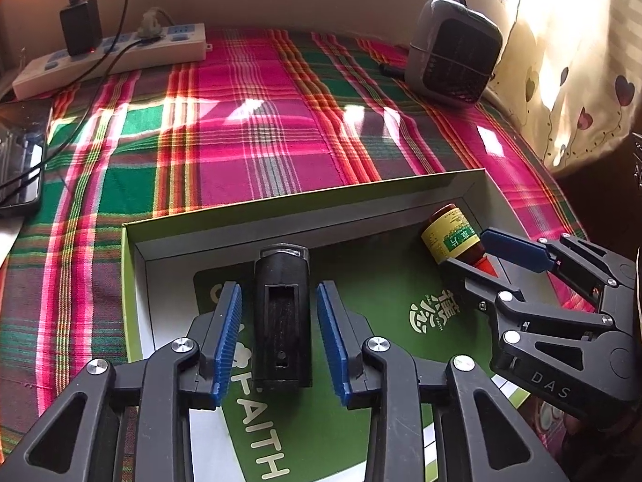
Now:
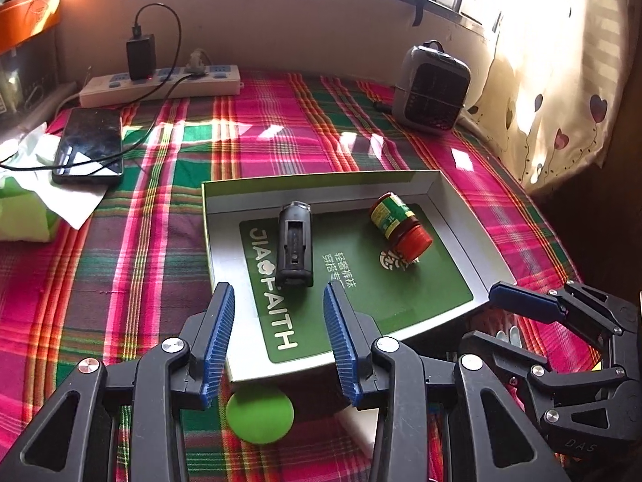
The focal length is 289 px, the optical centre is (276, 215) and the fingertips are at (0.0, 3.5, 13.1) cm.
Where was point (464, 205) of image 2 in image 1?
[509, 209]
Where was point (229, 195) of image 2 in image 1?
[176, 235]
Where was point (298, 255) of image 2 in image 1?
[287, 353]
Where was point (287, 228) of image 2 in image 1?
[268, 299]
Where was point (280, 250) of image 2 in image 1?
[259, 332]
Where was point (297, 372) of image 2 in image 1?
out of view
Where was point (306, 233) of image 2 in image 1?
[300, 304]
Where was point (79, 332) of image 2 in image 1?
[15, 434]
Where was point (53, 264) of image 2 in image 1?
out of view
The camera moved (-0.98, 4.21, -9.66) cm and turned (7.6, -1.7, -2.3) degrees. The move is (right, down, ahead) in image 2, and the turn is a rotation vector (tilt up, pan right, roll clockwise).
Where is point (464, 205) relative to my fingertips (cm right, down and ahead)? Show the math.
Match in image 1: (509, 209)
Lens distortion: too large to triangulate
Depth: about 24.3 cm
Right of the camera: about 18.7 cm
Down from the camera: about -1.0 cm
Offset = (right, down, depth) - fingertips = (18.7, -1.0, 24.3) - (0.0, 3.5, 13.1) = (18.7, -4.5, 11.2) cm
Between the fingers? no
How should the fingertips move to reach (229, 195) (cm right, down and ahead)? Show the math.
Match in image 1: (176, 235)
Lens distortion: small
Corrected for the turn = (176, 235) rotated by (-7.6, 1.7, 2.3) degrees = (182, 270)
Shift in y = 270 - 195 = 75 px
Pixels from centre = 270 - 215 = 55 px
Depth = (focal length * move down - pixels from centre * move ahead) / shift = (289 * 4.21 - 55 * (-9.66)) / 75 = (1216.69 - (-531.3)) / 75 = 1747.99 / 75 = 23.3 cm
Right of the camera = (x - centre x) * depth / focal length = (229 - 276) * 23.3 / 289 = -3.8 cm
Down from the camera = (y - centre y) * depth / focal length = (195 - 215) * 23.3 / 289 = -1.6 cm
Offset = (right, down, depth) - fingertips = (-3.8, -1.6, 23.3) - (0.0, 3.5, 13.1) = (-3.8, -5.1, 10.2) cm
Between the fingers? no
